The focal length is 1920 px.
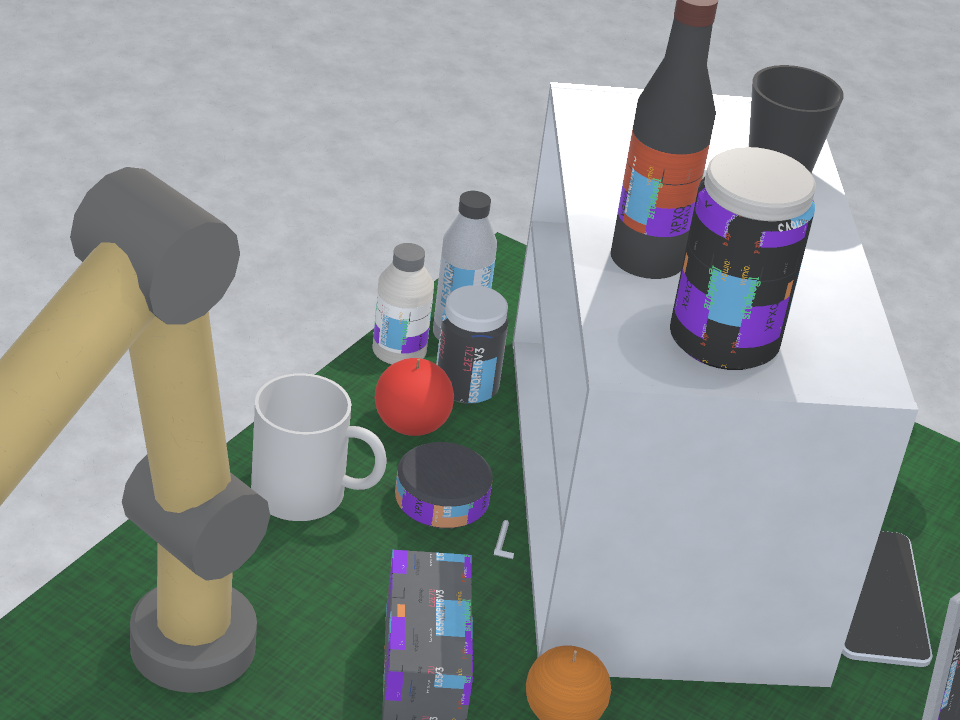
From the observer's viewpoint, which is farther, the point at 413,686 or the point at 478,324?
the point at 478,324

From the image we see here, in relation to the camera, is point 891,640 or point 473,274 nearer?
point 891,640

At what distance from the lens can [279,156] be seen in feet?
12.775

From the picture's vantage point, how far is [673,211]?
1475 mm

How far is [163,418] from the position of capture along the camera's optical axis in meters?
1.352

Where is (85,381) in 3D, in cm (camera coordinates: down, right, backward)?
(1.4, -25.0, -121.9)

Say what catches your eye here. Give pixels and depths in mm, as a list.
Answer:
- cup [793, 111]: 1582 mm
- bottle [403, 306]: 1833 mm

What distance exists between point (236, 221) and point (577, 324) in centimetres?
208.3

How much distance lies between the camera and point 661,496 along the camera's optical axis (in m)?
1.459

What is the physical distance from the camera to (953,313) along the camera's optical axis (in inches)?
145.88

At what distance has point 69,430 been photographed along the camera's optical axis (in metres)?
3.165

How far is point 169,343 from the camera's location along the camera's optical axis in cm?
130.1

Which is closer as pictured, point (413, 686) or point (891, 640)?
point (413, 686)

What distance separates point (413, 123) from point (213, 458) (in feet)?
8.911

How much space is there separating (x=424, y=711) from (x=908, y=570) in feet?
1.586

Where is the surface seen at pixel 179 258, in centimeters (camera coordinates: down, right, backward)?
(-6.5, -19.3, -123.8)

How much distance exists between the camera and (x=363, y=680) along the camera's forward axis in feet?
5.079

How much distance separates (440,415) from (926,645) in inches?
18.74
